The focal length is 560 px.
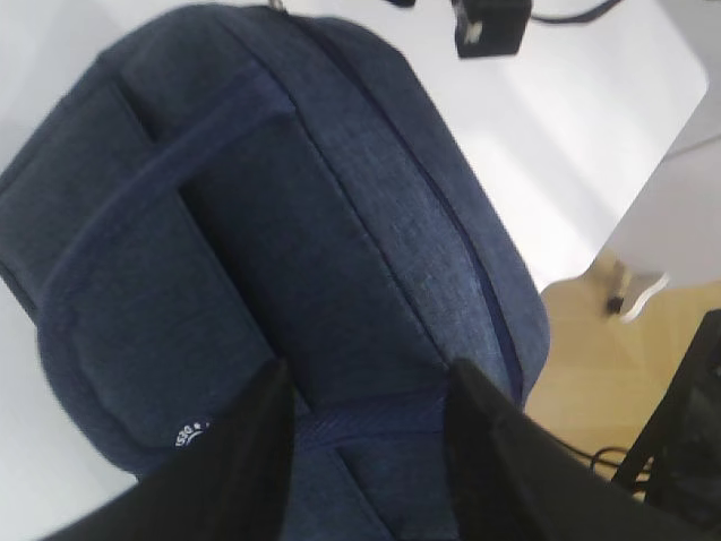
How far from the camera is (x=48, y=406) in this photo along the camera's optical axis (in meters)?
0.302

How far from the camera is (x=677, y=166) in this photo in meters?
1.141

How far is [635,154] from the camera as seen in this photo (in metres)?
0.572

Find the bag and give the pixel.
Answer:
(282, 225)

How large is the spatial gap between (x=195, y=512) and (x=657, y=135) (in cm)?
64.8

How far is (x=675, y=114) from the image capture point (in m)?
0.617

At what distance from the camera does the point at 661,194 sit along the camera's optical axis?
1231 millimetres

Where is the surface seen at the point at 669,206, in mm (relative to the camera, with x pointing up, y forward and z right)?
(143, 1247, 688)

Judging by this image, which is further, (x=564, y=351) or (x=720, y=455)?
(x=564, y=351)

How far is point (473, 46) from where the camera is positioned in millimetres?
185

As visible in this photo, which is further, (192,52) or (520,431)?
(192,52)

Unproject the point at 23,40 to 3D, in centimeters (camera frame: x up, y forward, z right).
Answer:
(13.5, 32.5, -19.8)

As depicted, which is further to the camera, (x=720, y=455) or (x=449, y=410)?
(x=720, y=455)

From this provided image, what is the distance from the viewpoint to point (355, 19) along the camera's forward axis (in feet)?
1.457

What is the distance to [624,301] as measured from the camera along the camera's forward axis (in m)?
1.536

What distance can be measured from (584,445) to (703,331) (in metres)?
0.985

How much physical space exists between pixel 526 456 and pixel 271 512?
0.149ft

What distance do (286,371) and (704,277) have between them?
1.526 meters
